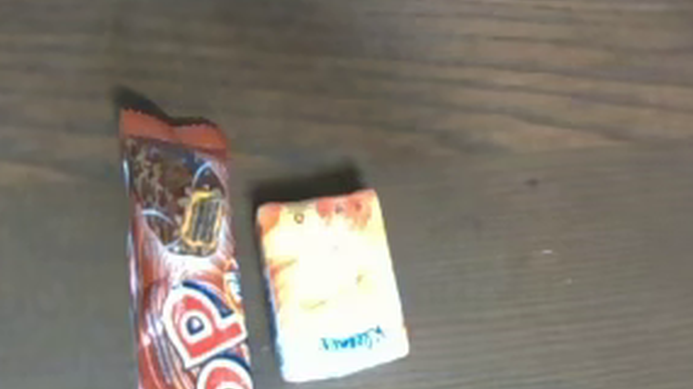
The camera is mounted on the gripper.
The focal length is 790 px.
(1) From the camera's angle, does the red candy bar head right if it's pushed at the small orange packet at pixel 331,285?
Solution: yes
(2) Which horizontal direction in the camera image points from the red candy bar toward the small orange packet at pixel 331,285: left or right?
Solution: right
